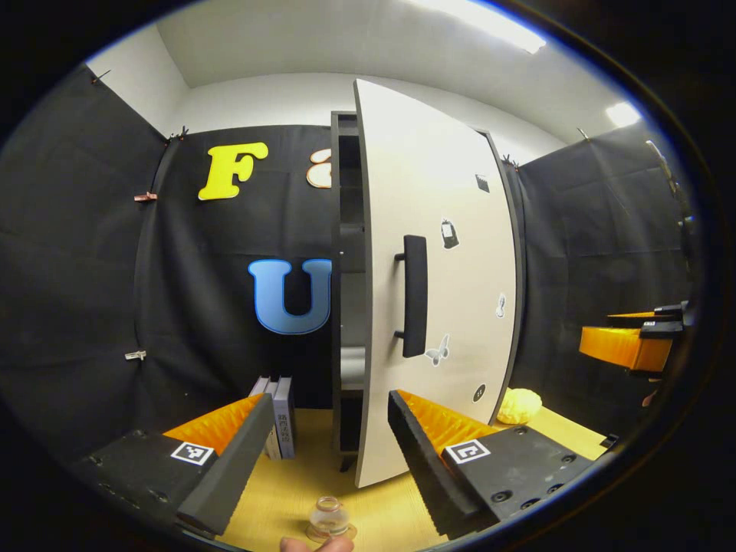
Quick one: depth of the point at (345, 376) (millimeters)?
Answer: 418 mm
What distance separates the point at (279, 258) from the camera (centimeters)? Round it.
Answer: 83 cm
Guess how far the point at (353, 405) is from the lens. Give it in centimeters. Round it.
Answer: 42 cm
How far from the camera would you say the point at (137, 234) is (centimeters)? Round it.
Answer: 63 cm
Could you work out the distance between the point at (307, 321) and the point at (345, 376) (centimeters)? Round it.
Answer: 45 cm
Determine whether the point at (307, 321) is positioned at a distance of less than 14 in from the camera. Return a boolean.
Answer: False
